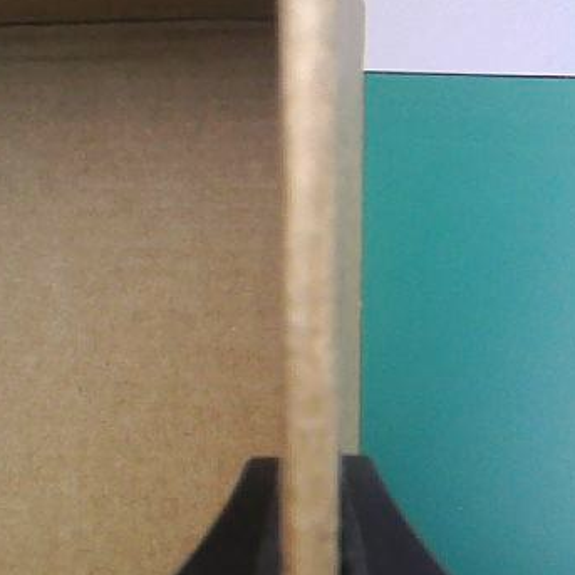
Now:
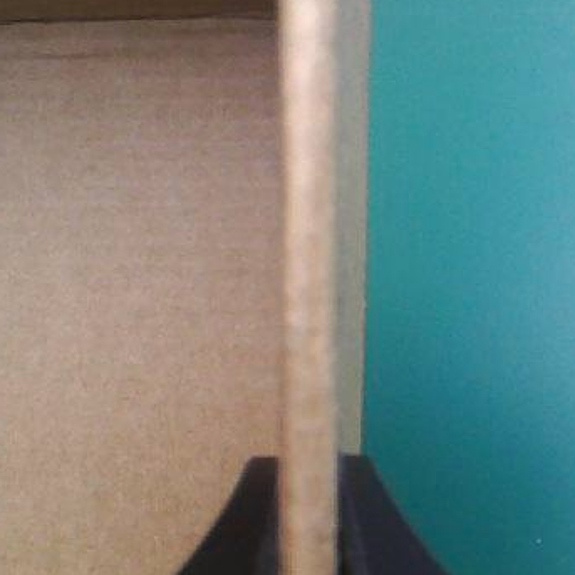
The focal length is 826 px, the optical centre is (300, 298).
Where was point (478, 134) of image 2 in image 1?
[436, 227]
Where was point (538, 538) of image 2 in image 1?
[455, 504]
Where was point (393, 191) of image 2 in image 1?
[373, 263]
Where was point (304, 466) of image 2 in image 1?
moved
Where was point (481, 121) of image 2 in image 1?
[439, 218]
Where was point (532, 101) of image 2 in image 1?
[474, 207]
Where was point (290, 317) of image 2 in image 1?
moved
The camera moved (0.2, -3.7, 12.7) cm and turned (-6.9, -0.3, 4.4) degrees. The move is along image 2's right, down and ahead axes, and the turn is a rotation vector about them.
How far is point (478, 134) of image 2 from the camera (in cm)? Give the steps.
In image 1: (436, 227)
Lens distortion: small
Corrected for the turn = (436, 227) rotated by (6.9, 0.3, -4.4) degrees = (433, 115)
Shift in x = 433 − 478 = -45 px
Pixels from centre = 433 − 300 = 133 px
Depth = (focal length × move right − pixels from centre × move ahead) / shift = (826 × 0.2 − 133 × 12.7) / (-45) = (165.2 − 1689.1) / (-45) = -1523.9 / (-45) = 33.9 cm
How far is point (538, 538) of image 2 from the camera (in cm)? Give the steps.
In image 1: (455, 504)
Lens distortion: small
Corrected for the turn = (455, 504) rotated by (6.9, 0.3, -4.4) degrees = (467, 389)
Shift in y = 389 − 538 = -149 px
Pixels from centre = 389 − 298 = 91 px
Depth = (focal length × move down − pixels from centre × move ahead) / shift = (826 × (-3.7) − 91 × 12.7) / (-149) = (-3056.2 − 1155.7) / (-149) = -4211.9 / (-149) = 28.3 cm
